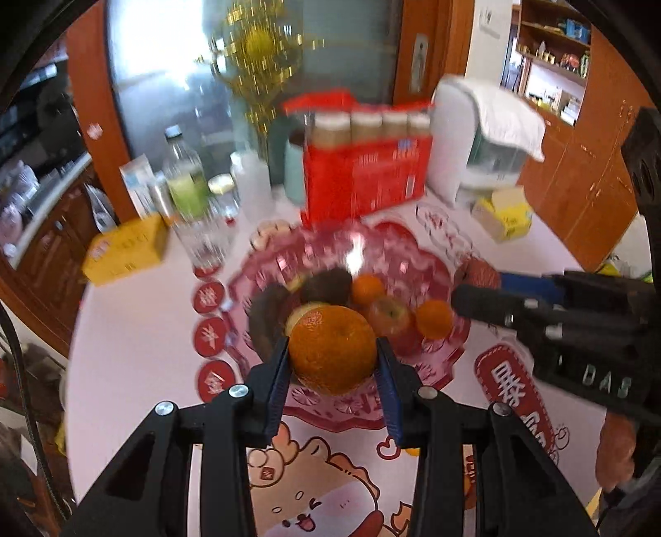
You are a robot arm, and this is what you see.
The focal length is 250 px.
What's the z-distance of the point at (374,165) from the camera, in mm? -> around 389 mm
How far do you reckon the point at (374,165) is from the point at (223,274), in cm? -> around 30.3 cm
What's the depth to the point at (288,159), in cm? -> around 42.9 cm
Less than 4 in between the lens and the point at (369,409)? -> no
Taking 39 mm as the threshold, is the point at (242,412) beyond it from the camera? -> yes
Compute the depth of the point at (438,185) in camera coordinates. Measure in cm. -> around 51.2 cm
